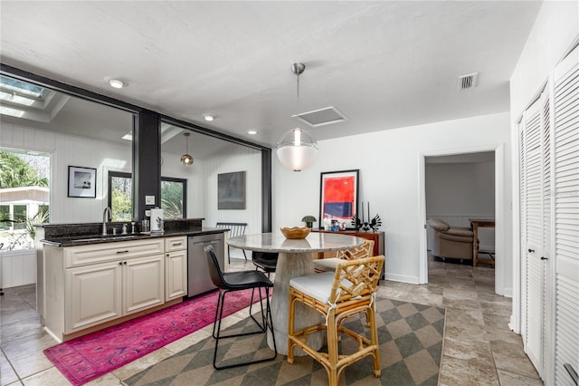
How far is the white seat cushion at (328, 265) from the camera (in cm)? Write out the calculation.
Edges: (313, 261), (343, 260)
Real size ≈ 28.1 cm
Size in pixels = √((343 - 313)² + (261 - 260)²) = 30 px
Focal length ≈ 270 px
Depth = focal length · real size / size in pixels = 270 · 28.1 / 30 = 252.9 cm
